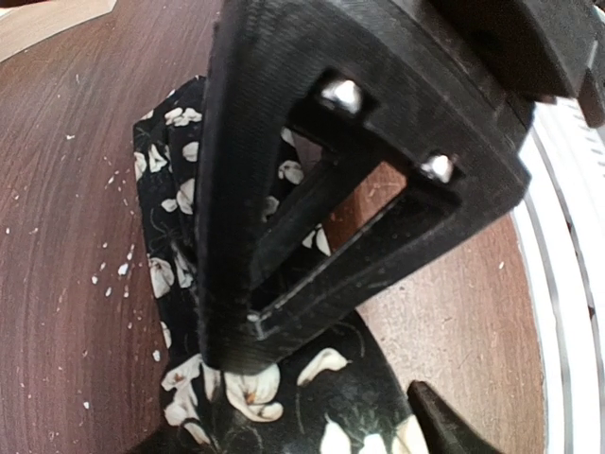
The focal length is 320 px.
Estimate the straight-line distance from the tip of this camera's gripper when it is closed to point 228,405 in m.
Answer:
0.035

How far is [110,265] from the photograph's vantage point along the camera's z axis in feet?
0.395

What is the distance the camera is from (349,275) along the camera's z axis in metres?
0.063

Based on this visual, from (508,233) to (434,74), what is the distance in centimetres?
12.9

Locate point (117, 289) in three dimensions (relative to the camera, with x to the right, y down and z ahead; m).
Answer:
(-0.082, 0.023, 0.117)

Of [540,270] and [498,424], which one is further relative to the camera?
[540,270]

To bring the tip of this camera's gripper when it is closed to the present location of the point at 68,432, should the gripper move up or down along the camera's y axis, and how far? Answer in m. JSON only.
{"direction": "down", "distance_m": 0.031}

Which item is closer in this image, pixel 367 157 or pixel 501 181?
pixel 501 181

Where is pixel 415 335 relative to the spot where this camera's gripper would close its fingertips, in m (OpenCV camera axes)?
(0.040, -0.013, 0.023)

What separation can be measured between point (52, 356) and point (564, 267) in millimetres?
253

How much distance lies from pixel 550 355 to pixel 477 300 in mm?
50

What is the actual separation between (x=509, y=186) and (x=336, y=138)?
5.5cm

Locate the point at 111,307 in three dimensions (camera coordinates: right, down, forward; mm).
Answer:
(-84, 30, 113)

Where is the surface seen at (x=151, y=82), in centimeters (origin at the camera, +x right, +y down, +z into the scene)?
(-9.9, -9.5, 16.5)

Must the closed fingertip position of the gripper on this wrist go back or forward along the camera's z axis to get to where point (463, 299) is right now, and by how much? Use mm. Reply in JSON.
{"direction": "forward", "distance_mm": 30}

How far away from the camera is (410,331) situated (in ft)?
0.385

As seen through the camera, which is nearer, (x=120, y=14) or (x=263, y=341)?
(x=263, y=341)

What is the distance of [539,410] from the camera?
4.08 inches

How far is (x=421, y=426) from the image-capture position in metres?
0.078

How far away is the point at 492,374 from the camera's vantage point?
0.364 feet

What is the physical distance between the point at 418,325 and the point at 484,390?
0.042 m

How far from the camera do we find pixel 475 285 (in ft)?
0.414

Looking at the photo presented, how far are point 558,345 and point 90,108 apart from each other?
0.966 feet

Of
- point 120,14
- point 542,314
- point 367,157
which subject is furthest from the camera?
point 120,14

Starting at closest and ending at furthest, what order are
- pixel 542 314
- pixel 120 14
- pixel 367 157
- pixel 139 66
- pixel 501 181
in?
pixel 501 181 → pixel 367 157 → pixel 542 314 → pixel 139 66 → pixel 120 14

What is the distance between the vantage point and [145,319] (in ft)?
0.370

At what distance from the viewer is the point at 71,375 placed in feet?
0.328
